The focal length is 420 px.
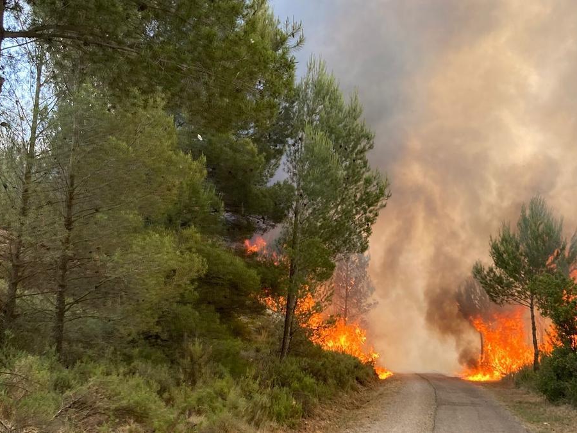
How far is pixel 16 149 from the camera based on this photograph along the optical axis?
8.59 m

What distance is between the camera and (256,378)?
11.4 meters

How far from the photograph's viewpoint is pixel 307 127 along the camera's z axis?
14555mm

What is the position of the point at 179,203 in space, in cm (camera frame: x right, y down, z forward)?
(-289, -34, 1145)

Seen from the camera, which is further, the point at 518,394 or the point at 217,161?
the point at 518,394

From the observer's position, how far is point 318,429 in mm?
9852

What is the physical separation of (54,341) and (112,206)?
2835 mm

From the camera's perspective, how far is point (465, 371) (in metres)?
44.9

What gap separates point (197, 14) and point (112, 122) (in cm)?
444

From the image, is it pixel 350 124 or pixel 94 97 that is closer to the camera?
pixel 94 97

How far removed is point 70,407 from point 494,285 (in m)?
23.6

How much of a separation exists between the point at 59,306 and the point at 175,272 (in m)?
2.27

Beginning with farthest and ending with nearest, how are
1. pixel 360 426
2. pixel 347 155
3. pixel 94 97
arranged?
pixel 347 155, pixel 360 426, pixel 94 97

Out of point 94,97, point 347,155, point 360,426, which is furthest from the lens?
point 347,155

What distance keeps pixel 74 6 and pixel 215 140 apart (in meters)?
8.52

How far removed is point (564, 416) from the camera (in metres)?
11.6

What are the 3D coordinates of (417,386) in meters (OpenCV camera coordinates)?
(5.77, 7.57, 18.65)

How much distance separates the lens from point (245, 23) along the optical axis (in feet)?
18.2

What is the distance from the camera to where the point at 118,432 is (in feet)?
19.4

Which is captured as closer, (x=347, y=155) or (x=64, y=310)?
(x=64, y=310)

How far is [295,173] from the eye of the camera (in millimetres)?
15077

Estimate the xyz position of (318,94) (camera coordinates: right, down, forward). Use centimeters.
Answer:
(115, -455, 1582)

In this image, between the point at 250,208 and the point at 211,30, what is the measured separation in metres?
9.65
